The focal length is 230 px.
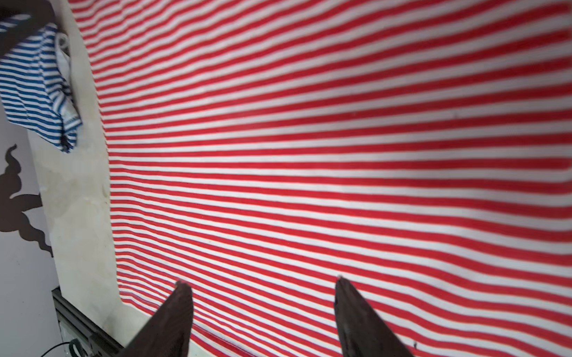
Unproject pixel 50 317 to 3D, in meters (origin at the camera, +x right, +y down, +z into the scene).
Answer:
(-0.562, 0.312, 0.530)

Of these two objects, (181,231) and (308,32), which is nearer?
(308,32)

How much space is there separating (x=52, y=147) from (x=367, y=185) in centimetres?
51.7

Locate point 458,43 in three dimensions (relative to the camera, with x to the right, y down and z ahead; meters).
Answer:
(0.081, -0.060, 0.114)

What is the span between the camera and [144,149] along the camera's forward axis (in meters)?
0.246

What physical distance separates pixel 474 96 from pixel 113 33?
1.059 feet

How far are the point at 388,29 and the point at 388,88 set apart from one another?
0.094 ft

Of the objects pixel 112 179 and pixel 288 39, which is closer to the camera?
pixel 288 39

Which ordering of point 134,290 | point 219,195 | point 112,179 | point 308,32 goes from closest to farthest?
point 308,32
point 219,195
point 112,179
point 134,290

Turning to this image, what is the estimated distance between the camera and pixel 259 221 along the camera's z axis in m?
0.192

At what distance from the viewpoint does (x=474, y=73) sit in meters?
0.115

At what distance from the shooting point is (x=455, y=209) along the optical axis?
0.131 meters

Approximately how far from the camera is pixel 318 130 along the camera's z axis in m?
0.153

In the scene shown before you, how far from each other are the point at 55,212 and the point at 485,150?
626mm

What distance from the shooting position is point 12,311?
47.0 centimetres

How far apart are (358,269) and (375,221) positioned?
0.112ft

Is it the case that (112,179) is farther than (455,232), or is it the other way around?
(112,179)

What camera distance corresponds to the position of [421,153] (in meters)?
0.131

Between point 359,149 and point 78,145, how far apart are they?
401 mm

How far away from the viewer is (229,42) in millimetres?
169

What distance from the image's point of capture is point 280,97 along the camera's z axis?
16.0cm

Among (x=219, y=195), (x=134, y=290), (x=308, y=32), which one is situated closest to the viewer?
(x=308, y=32)

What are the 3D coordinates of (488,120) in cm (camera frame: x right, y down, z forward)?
(9.3, -2.6, 11.7)
